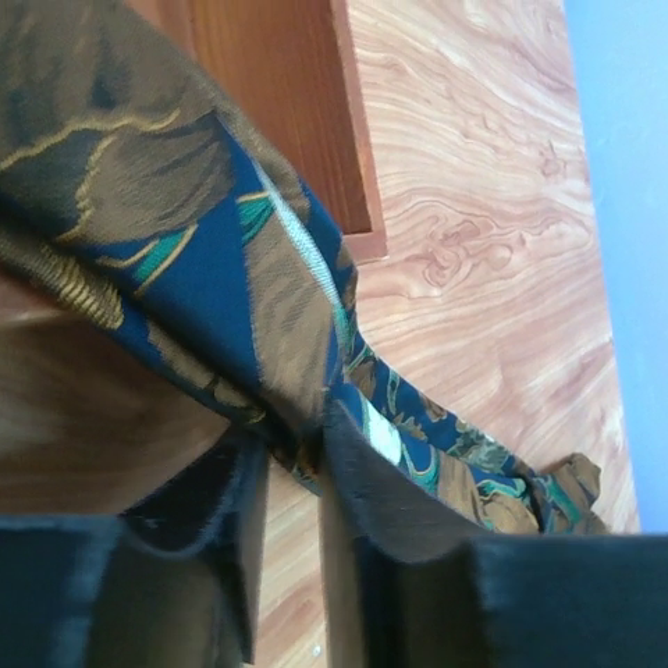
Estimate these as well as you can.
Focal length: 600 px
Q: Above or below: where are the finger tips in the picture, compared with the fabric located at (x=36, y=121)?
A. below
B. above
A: A.
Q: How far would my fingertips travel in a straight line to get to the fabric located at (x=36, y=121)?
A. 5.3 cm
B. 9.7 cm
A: B.
